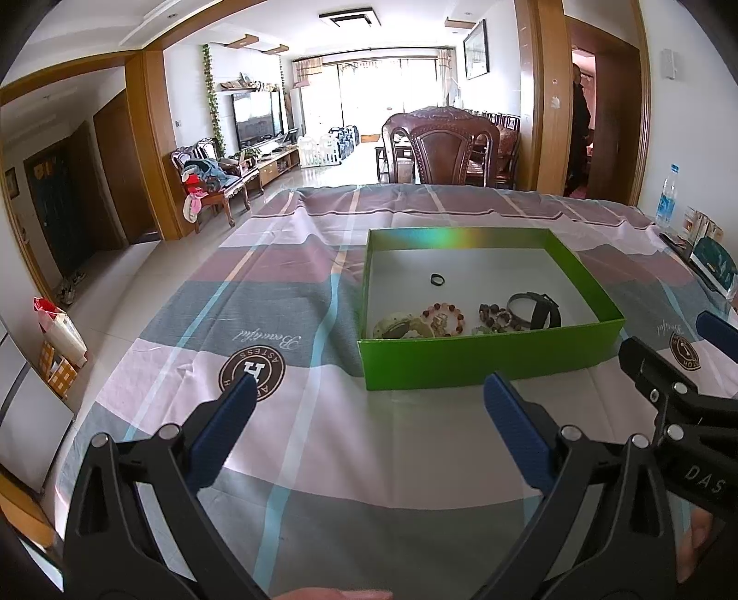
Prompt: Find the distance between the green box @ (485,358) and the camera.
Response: 23cm

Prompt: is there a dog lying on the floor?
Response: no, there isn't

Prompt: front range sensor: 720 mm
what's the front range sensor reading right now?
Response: the front range sensor reads 720 mm.

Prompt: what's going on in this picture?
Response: a gripper is held over a cloth-covered table with an open green-sided box of bracelets and other small items on it, and a bright living room stretches out behind.

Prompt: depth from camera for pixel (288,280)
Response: 43cm

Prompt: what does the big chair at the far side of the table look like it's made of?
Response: dark wood

